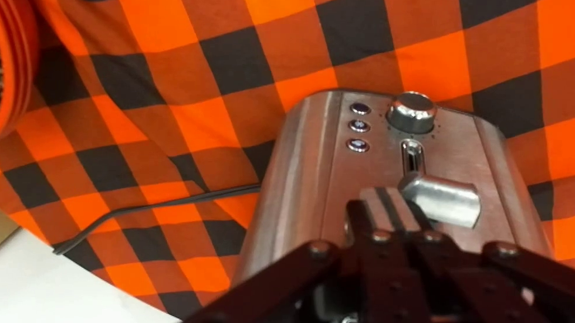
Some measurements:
- Farther one, the knob or the point at [172, 71]?
- the point at [172, 71]
- What's the camera's distance to the toaster @ [305, 175]?
- 205 mm
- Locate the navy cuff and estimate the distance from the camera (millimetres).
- not in the image
- How much distance separates the camera from the point at [474, 234]?
- 176 mm
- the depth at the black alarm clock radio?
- not in frame
